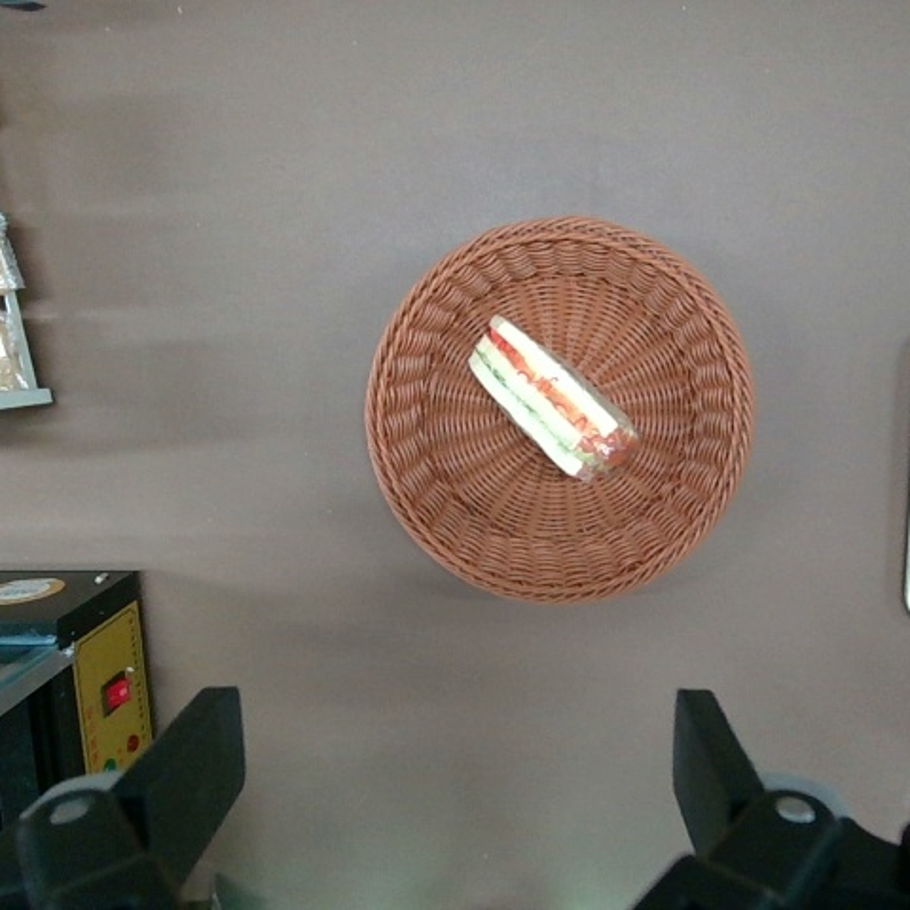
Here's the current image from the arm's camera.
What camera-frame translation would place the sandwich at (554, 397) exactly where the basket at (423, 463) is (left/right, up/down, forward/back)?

102 mm to the left, then 46 mm down, then 90 mm forward

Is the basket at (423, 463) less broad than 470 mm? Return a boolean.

True

